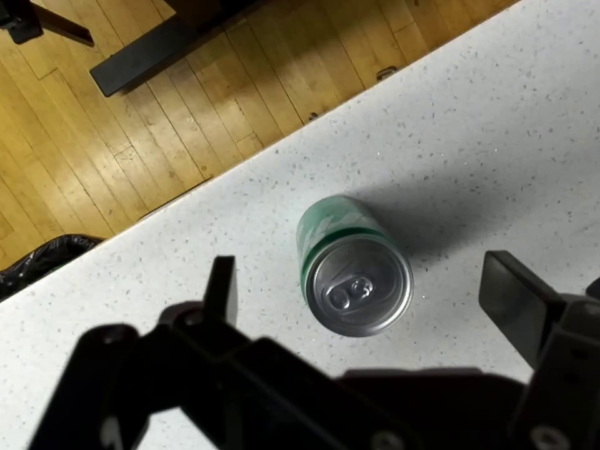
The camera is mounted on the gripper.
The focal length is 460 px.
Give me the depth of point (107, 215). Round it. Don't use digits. One hundred twenty-three centimetres.
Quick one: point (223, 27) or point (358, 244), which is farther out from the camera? Point (223, 27).
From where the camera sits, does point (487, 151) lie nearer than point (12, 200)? Yep.
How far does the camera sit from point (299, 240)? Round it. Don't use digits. Twenty-nine centimetres.
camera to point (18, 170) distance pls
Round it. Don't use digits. One hundred twenty centimetres.
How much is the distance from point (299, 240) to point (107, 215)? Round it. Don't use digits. One hundred eight centimetres.
